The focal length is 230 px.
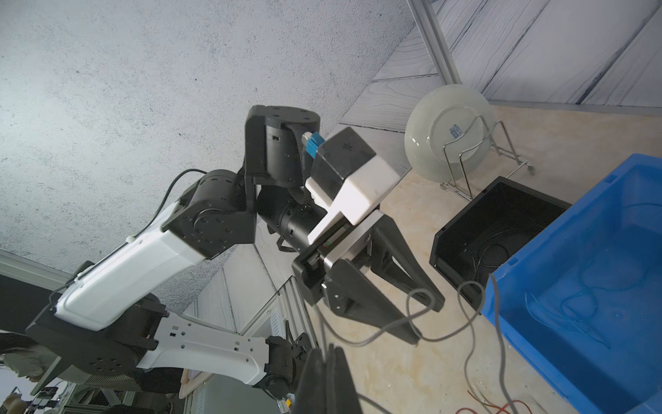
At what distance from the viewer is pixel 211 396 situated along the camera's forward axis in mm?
729

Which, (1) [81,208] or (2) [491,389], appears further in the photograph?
(1) [81,208]

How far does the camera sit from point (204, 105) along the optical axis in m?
0.488

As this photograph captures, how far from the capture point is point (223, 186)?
220mm

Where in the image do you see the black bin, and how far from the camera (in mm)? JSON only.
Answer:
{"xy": [509, 214], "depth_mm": 412}

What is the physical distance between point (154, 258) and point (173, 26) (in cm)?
41.8

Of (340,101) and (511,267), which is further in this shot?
(340,101)

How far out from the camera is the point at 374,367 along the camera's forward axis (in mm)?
447

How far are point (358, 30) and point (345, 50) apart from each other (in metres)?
0.047

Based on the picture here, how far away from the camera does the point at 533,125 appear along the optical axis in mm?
476

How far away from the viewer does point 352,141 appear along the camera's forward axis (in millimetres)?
160

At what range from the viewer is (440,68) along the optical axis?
601mm

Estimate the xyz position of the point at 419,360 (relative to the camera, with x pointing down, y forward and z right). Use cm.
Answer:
(22.6, 40.4, 16.2)

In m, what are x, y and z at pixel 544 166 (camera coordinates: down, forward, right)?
(-0.093, 0.424, 0.399)

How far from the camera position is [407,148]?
470mm

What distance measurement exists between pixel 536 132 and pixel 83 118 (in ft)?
2.880

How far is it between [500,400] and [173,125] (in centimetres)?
71.5

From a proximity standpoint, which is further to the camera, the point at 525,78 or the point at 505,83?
the point at 505,83
